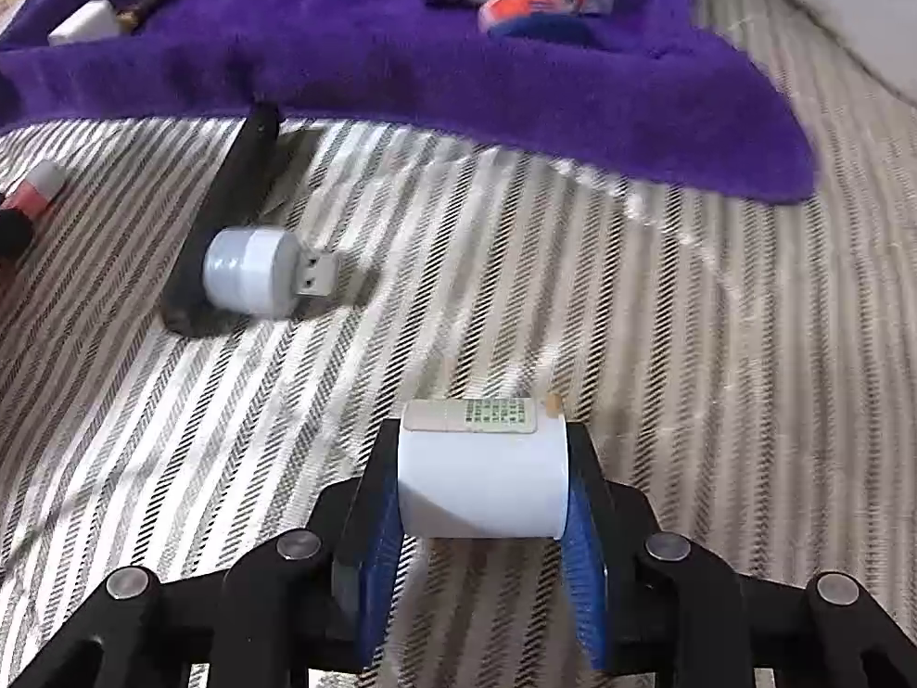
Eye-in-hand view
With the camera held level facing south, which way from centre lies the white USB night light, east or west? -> east
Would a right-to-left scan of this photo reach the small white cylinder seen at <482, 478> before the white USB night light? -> yes
